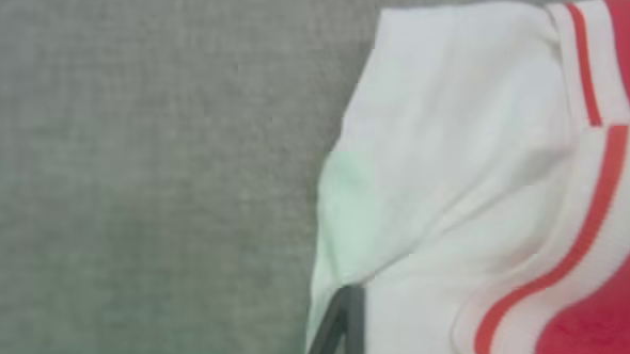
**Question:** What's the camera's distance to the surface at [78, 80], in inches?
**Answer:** Approximately 5.8 inches.

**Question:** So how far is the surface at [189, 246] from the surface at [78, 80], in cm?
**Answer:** Approximately 5.9 centimeters.

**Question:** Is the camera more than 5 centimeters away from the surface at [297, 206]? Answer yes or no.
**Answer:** Yes.

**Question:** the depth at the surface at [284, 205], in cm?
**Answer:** Approximately 12.8 centimeters.

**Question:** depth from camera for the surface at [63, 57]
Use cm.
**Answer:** Approximately 15.2 centimeters.

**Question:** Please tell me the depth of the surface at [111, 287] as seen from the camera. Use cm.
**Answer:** Approximately 11.9 centimeters.

